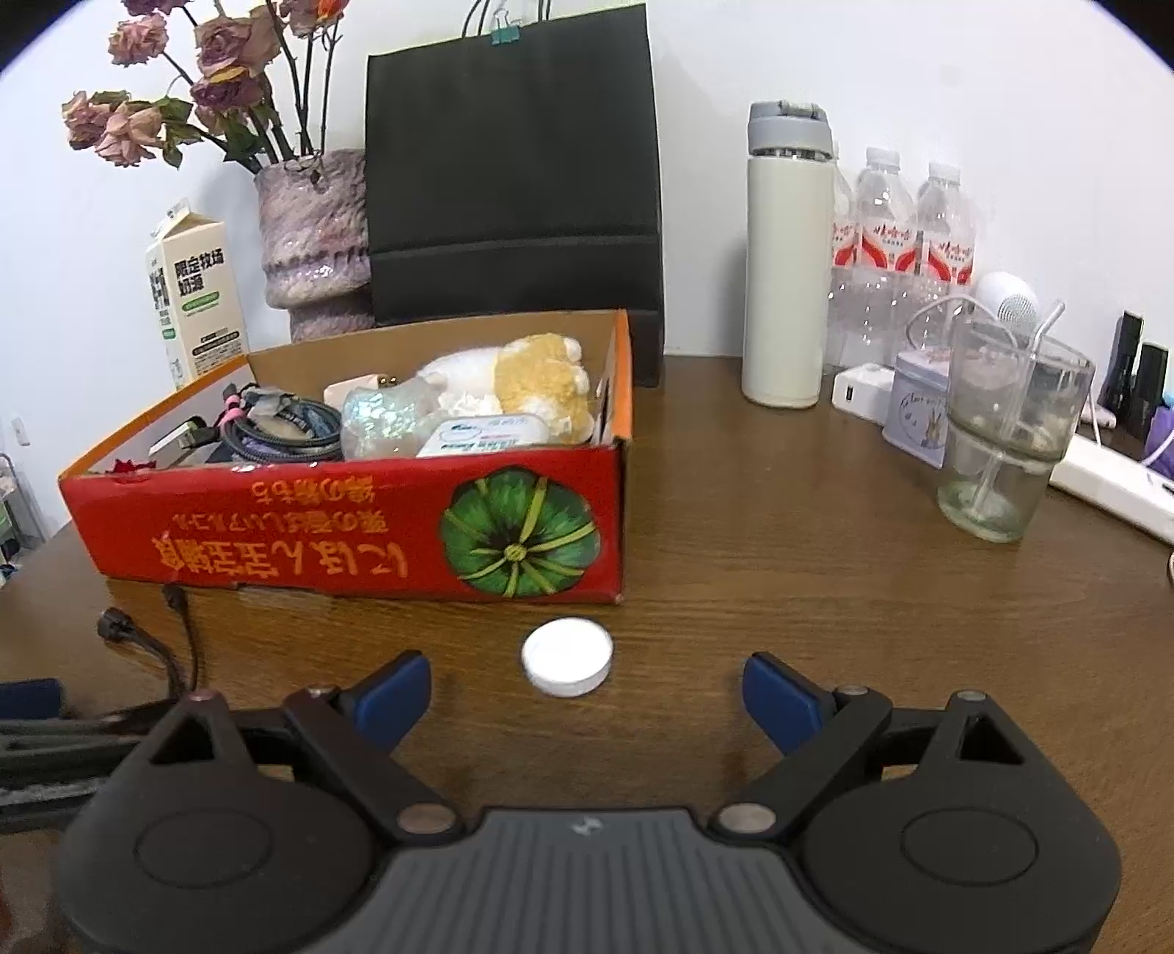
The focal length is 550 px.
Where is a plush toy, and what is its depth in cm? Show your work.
Location: (514, 382)
Endpoints: (440, 402), (589, 385)
Apparent span = √((589 - 440)² + (402 - 385)²) = 150 px
True span ≈ 8.6 cm
Distance from the camera = focal length × true span / apparent span = 550 × 8.6 / 150 = 31.5 cm
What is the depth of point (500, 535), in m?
0.19
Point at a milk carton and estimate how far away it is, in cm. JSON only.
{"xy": [195, 294], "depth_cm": 36.7}
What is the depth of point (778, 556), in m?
0.24
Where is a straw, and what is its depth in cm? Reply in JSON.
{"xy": [990, 477], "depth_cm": 22.7}
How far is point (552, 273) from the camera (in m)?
0.40
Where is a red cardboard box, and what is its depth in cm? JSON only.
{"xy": [345, 544], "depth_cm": 20.1}
